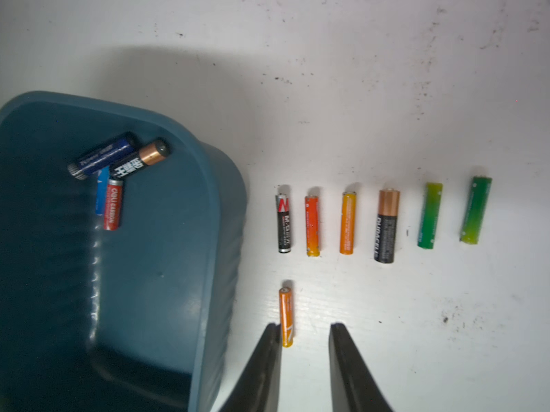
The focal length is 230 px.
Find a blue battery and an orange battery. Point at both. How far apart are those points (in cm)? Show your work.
Blue battery: pixel (105, 155), depth ≈ 18.3 cm
Orange battery: pixel (286, 308), depth ≈ 18.1 cm
Gap in the image plane ≈ 18.2 cm
Depth gap = 18.3 - 18.1 = 0.2 cm
Straight-line distance = √(gap in the image plane² + depth gap²) = √(18.2² + 0.2²) = 18.2 cm
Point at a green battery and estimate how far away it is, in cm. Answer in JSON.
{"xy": [481, 183], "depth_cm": 15.1}
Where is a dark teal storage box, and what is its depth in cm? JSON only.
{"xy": [107, 309], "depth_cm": 21.8}
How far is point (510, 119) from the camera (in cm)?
15.1
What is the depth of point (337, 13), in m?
0.16
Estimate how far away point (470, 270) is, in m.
0.17
